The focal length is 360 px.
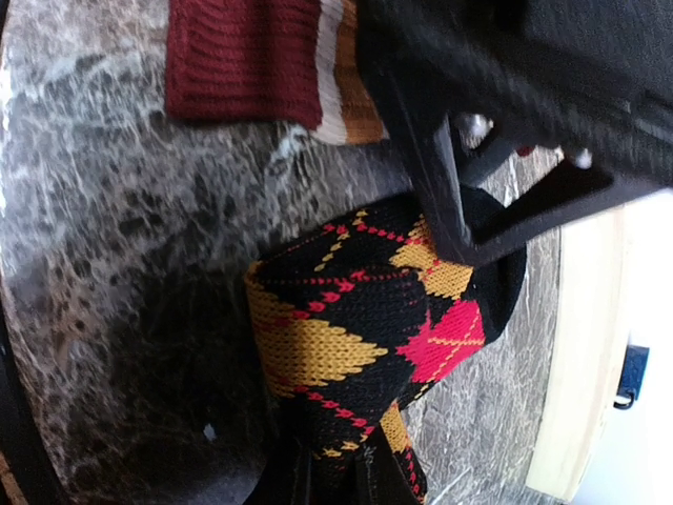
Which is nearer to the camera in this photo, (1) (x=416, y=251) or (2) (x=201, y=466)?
(2) (x=201, y=466)

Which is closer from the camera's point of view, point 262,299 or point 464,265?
point 262,299

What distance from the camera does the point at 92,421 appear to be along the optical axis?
0.208ft

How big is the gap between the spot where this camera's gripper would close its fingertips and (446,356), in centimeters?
5.4

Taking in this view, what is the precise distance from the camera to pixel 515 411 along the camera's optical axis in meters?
0.211

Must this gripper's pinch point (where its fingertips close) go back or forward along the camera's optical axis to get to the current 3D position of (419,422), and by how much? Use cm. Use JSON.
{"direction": "forward", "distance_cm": 4.3}

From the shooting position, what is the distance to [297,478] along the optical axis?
0.199 feet

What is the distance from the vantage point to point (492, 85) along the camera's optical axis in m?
0.044

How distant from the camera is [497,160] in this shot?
0.392 feet

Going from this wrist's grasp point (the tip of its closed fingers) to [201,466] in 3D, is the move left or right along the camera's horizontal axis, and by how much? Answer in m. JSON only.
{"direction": "left", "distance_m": 0.034}

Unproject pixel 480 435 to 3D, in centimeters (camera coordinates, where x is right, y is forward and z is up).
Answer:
(8.9, 17.8, -10.6)

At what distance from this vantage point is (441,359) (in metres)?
0.122

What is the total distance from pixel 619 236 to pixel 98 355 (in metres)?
0.295

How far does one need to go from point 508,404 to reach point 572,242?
13.1 centimetres

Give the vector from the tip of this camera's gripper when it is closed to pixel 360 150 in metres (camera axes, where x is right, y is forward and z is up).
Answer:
(0.010, 0.013, 0.083)

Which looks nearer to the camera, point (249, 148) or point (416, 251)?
point (249, 148)

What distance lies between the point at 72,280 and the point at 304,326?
50 mm

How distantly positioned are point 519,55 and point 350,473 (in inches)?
3.13

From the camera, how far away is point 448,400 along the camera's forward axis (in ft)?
0.491

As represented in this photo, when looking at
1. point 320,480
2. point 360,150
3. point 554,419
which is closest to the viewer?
point 320,480

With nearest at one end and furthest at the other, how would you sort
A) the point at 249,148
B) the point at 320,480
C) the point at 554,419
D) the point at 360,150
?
1. the point at 320,480
2. the point at 249,148
3. the point at 360,150
4. the point at 554,419

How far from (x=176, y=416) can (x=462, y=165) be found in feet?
0.403

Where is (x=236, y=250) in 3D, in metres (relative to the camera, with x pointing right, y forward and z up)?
(-0.022, 0.085, 0.000)

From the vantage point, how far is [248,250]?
87 millimetres

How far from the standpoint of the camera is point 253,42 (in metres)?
0.074

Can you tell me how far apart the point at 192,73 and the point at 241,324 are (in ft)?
0.195

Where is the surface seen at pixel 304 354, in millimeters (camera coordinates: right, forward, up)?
(-5, 70, -20)
